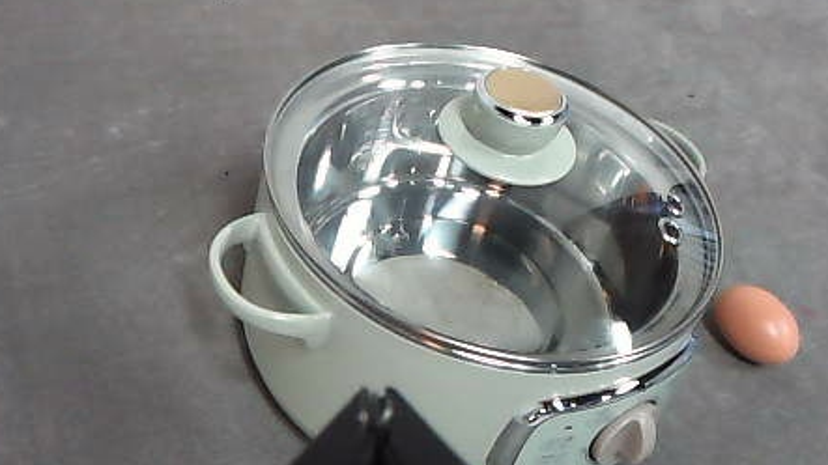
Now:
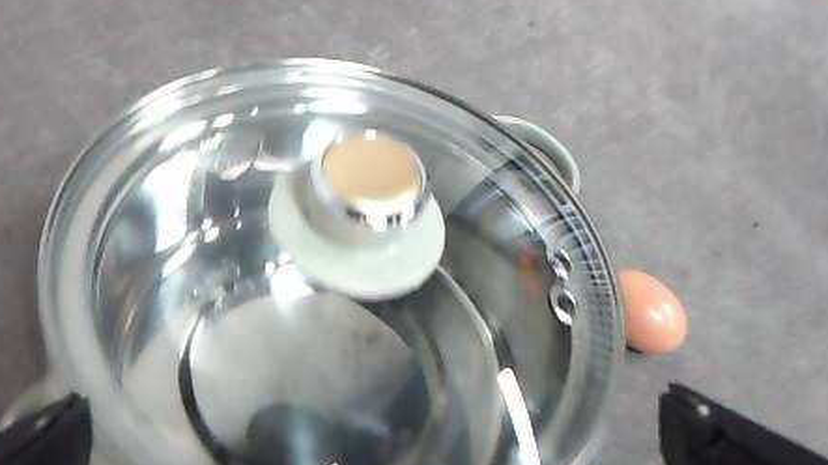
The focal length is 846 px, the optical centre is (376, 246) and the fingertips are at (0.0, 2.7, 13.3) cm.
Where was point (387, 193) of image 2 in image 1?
[533, 108]
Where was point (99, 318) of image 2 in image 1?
[303, 192]
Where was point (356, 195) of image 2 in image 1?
[509, 105]
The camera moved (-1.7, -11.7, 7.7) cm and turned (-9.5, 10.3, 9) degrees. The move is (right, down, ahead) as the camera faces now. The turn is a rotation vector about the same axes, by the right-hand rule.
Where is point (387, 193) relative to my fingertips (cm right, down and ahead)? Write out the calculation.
Match in image 1: (533, 108)
Lens distortion: small
With the camera's turn undone = (533, 108) rotated by (9.5, -10.3, -9) degrees = (348, -50)
Shift in y = -50 - 193 = -243 px
Pixels from centre = -50 - 246 = -296 px
Depth = (focal length * move down - pixels from centre * move ahead) / shift = (846 * (-11.7) - (-296) * 7.7) / (-243) = (-9898.2 - (-2279.2)) / (-243) = -7619 / (-243) = 31.4 cm
Right of the camera = (x - centre x) * depth / focal length = (387 - 376) * 31.4 / 846 = 0.4 cm
Down from the camera = (y - centre y) * depth / focal length = (193 - 246) * 31.4 / 846 = -2.0 cm
From the fingertips = (right, down, depth) - fingertips = (0.4, -2.0, 31.4) - (0.0, 2.7, 13.3) = (0.4, -4.7, 18.1) cm
If I closed now, would that point be between the fingertips? no
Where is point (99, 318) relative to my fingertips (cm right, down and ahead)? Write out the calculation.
Match in image 1: (303, 192)
Lens distortion: small
With the camera's turn undone = (303, 192) rotated by (9.5, -10.3, -9) degrees = (123, 70)
Shift in y = 70 - 318 = -248 px
Pixels from centre = 70 - 246 = -176 px
Depth = (focal length * move down - pixels from centre * move ahead) / shift = (846 * (-11.7) - (-176) * 7.7) / (-248) = (-9898.2 - (-1355.2)) / (-248) = -8543 / (-248) = 34.4 cm
Right of the camera = (x - centre x) * depth / focal length = (99 - 376) * 34.4 / 846 = -11.3 cm
Down from the camera = (y - centre y) * depth / focal length = (318 - 246) * 34.4 / 846 = 2.9 cm
From the fingertips = (right, down, depth) - fingertips = (-11.3, 2.9, 34.4) - (0.0, 2.7, 13.3) = (-11.3, 0.2, 21.1) cm
If I closed now, would that point be between the fingertips? no
